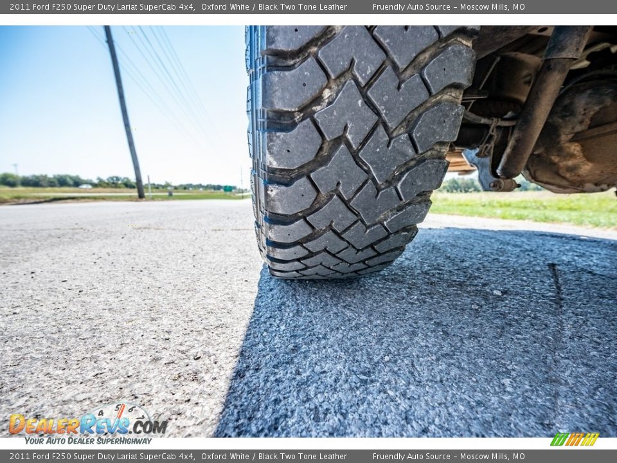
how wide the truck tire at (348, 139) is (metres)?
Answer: 0.280
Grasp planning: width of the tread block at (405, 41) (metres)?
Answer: 0.050
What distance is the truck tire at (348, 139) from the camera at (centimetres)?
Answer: 40.2
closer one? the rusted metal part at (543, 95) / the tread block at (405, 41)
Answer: tread block
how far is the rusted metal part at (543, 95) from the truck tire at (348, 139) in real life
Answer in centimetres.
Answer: 38.2
